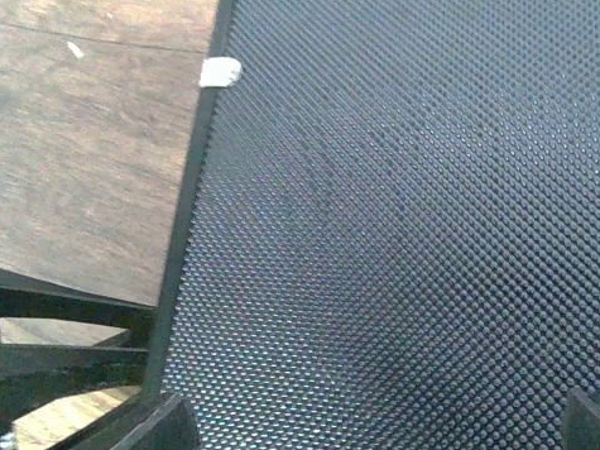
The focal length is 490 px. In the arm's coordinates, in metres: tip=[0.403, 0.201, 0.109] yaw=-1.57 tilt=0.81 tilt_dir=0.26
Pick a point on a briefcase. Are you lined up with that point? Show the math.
Briefcase: pixel (474, 195)
Spot straight below the gripper: (409, 421)
Offset right in the picture ≈ 0.019 m
Offset up in the picture ≈ 0.057 m
Picture right, in the arm's axes = (cos(yaw), sin(yaw)) = (cos(-1.57), sin(-1.57)) = (0.001, -1.000)
Picture up, in the arm's axes = (-sin(yaw), cos(yaw)) = (1.000, 0.001)
Move = offset right * picture right + offset up * picture up = 0.019 * (0.001, -1.000) + 0.057 * (1.000, 0.001) = (0.057, -0.019) m
Target = tip + move = (0.403, 0.201) + (0.057, -0.019) = (0.460, 0.182) m
Distance to move = sqrt(0.057^2 + (-0.019)^2) = 0.060 m
Lined up (within 0.02 m)? 0.060 >= 0.02, so no
